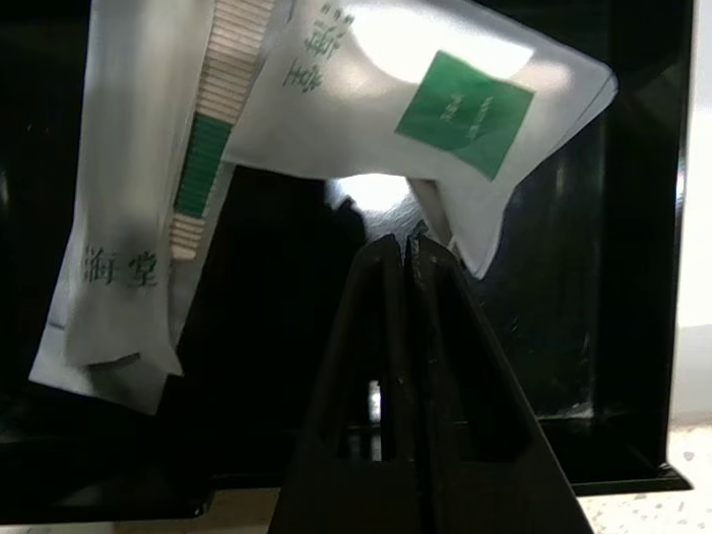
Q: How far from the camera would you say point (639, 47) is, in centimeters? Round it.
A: 18
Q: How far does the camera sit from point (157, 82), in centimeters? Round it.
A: 17
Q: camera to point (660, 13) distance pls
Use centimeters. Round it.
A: 17
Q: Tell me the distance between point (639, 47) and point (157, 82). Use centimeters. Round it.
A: 13
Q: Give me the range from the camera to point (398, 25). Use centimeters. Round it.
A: 18
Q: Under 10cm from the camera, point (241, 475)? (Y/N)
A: N
